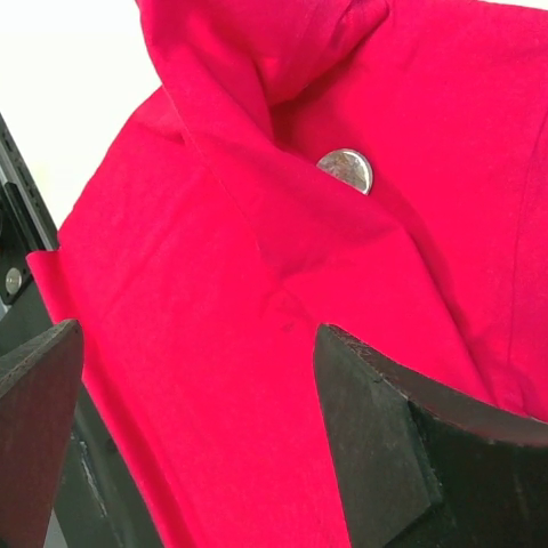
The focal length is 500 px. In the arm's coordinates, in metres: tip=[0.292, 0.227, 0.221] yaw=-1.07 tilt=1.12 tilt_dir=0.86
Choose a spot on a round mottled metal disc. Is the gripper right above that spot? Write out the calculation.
Round mottled metal disc: pixel (356, 170)
Going straight down, the gripper lands at: (395, 336)
Gap right in the picture: about -0.019 m
Gap up in the picture: about 0.112 m
Picture right, in the arm's axes = (cos(yaw), sin(yaw)) = (cos(-1.07), sin(-1.07)) = (0.480, -0.877)
Picture up, in the arm's axes = (-sin(yaw), cos(yaw)) = (0.877, 0.480)
Move = gap right * picture right + gap up * picture up = -0.019 * (0.480, -0.877) + 0.112 * (0.877, 0.480) = (0.089, 0.070) m
Goal = tip + move = (0.292, 0.227) + (0.089, 0.070) = (0.381, 0.297) m
Length of the move = sqrt(0.089^2 + 0.070^2) = 0.113 m
Lined up (within 0.02 m)? 0.113 >= 0.02, so no
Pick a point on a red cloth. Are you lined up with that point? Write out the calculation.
Red cloth: pixel (504, 268)
Going straight down, the gripper lands at: (395, 336)
Gap right in the picture: about 0.064 m
Gap up in the picture: about 0.038 m
Picture right, in the arm's axes = (cos(yaw), sin(yaw)) = (cos(-1.07), sin(-1.07)) = (0.480, -0.877)
Picture up, in the arm's axes = (-sin(yaw), cos(yaw)) = (0.877, 0.480)
Move = gap right * picture right + gap up * picture up = 0.064 * (0.480, -0.877) + 0.038 * (0.877, 0.480) = (0.064, -0.038) m
Goal = tip + move = (0.292, 0.227) + (0.064, -0.038) = (0.356, 0.189) m
Length of the move = sqrt(0.064^2 + (-0.038)^2) = 0.074 m
Lined up (within 0.02 m)? 0.074 >= 0.02, so no
